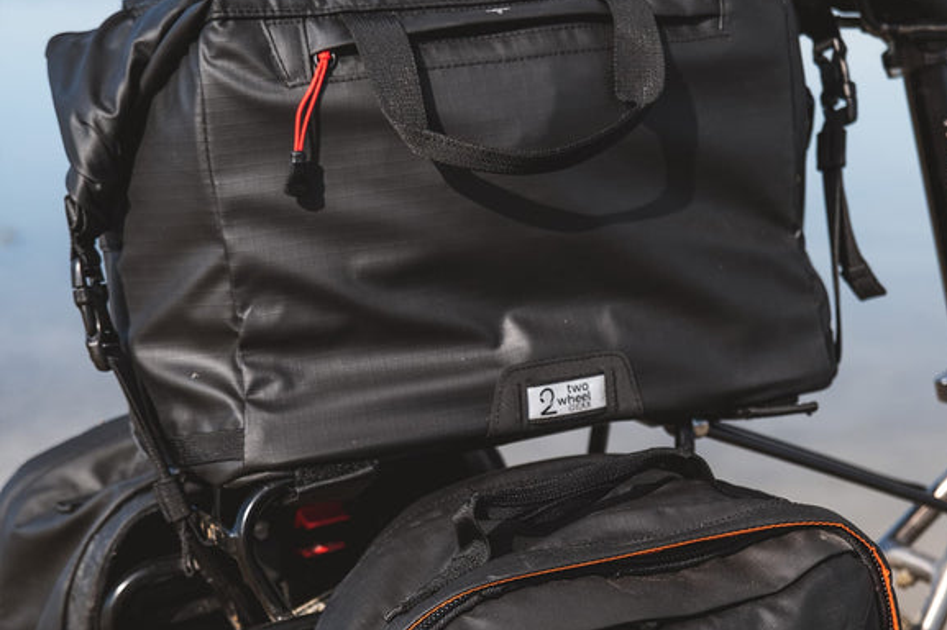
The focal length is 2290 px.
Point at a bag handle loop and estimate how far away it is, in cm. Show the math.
Pixel: (486, 158)
Endpoints: (378, 99), (663, 79)
Span in the image = √((663 − 378)² + (99 − 79)²) = 286 px
Physical span ≈ 14.0 cm
Depth = focal length × physical span / span in the image = 2290 × 14.0 / 286 = 112.1 cm
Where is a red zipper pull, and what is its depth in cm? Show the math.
Pixel: (304, 125)
Endpoints: (292, 196), (324, 50)
Span in the image = √((324 − 292)² + (196 − 50)²) = 149 px
Physical span ≈ 7.2 cm
Depth = focal length × physical span / span in the image = 2290 × 7.2 / 149 = 110.7 cm
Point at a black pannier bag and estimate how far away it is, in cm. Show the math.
Pixel: (448, 186)
Endpoints: (74, 205), (803, 166)
Span in the image = √((803 − 74)² + (205 − 166)²) = 730 px
Physical span ≈ 36.9 cm
Depth = focal length × physical span / span in the image = 2290 × 36.9 / 730 = 115.8 cm
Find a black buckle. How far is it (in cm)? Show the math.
Pixel: (94, 314)
Endpoints: (77, 256), (107, 369)
Span in the image = √((107 − 77)² + (369 − 256)²) = 117 px
Physical span ≈ 5.9 cm
Depth = focal length × physical span / span in the image = 2290 × 5.9 / 117 = 115.5 cm
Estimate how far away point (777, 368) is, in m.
1.25
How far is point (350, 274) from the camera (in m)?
1.13
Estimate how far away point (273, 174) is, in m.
1.11
